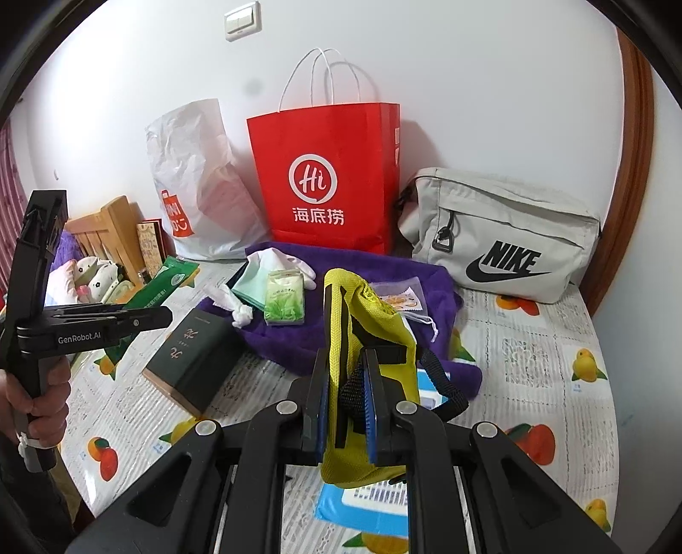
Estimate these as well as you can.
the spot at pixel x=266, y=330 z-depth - 14 inches
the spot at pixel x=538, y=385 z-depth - 10 inches
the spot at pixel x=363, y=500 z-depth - 6 inches
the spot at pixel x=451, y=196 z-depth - 14 inches
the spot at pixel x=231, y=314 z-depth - 14 inches
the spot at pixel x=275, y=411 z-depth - 3 inches
